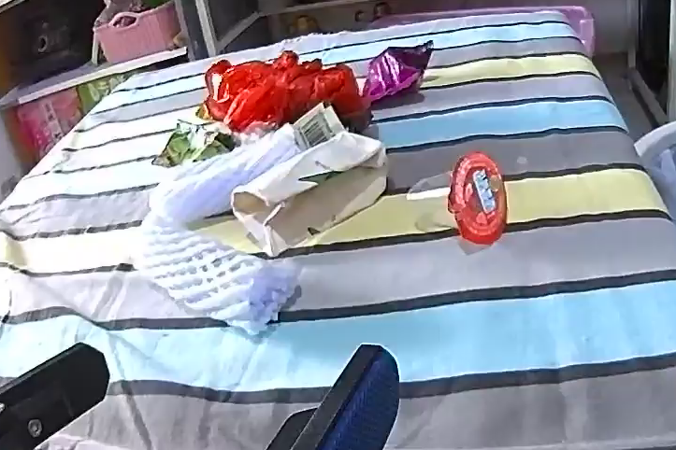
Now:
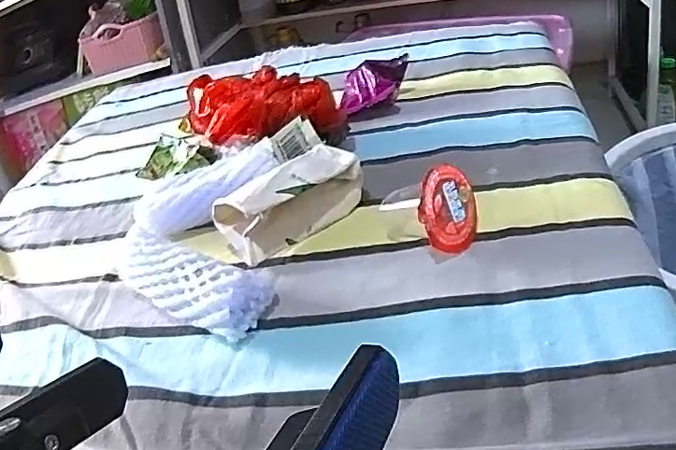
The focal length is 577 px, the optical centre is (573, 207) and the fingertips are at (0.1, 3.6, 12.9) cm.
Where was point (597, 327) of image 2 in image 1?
[637, 321]
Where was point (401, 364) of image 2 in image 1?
[408, 363]
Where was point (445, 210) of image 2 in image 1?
[475, 199]
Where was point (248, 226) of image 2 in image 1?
[269, 215]
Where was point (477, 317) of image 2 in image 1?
[513, 311]
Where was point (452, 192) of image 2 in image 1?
[482, 181]
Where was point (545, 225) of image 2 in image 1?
[578, 216]
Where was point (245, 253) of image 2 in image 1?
[266, 243]
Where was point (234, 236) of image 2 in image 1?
[254, 225]
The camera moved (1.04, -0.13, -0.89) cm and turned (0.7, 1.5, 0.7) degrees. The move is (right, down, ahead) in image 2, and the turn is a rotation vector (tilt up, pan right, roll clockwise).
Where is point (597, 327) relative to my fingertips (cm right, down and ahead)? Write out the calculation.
In image 1: (637, 321)
Lens distortion: small
Corrected for the turn = (637, 321) rotated by (-0.7, -1.5, -0.7) degrees = (623, 327)
Parallax in x = 623 - 597 = 26 px
Pixels from centre = 623 - 573 = 50 px
Depth = (focal length * move right - pixels from centre * move ahead) / parallax = (577 * 1.04 - 50 * (-0.89)) / 26 = (600.08 - (-44.5)) / 26 = 644.58 / 26 = 24.8 cm
Right of the camera = (x - centre x) * depth / focal length = (597 - 573) * 24.8 / 577 = 1.0 cm
Down from the camera = (y - centre y) * depth / focal length = (327 - 207) * 24.8 / 577 = 5.2 cm
From the fingertips = (right, down, depth) - fingertips = (1.0, 5.2, 24.8) - (0.1, 3.6, 12.9) = (0.9, 1.6, 11.9) cm
Between the fingers? no
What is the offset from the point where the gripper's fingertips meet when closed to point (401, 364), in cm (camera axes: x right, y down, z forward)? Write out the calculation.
In image 1: (408, 363)
Lens distortion: too large to triangulate
Depth ≈ 23.7 cm
Right of the camera ≈ -7.5 cm
Down from the camera ≈ 6.9 cm
From the fingertips = (right, down, depth) - fingertips = (-7.5, 6.9, 23.7) - (0.1, 3.6, 12.9) = (-7.6, 3.3, 10.8) cm
Between the fingers? no
